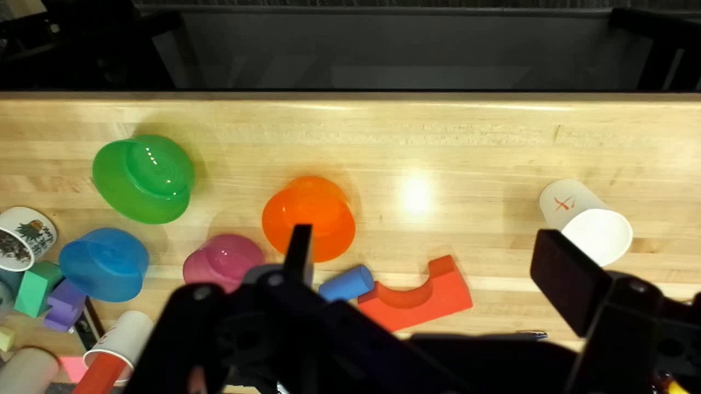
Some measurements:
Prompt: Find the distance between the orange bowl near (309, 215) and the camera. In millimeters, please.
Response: Approx. 544 mm

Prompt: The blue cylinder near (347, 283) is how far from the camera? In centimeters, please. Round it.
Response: Approx. 57 cm

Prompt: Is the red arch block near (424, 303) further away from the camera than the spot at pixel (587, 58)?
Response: No

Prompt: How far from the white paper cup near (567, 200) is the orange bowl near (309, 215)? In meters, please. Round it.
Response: Approx. 0.32 m

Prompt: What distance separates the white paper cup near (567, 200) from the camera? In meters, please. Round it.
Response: Approx. 0.46 m

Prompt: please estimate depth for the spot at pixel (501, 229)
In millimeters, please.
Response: Approx. 543 mm

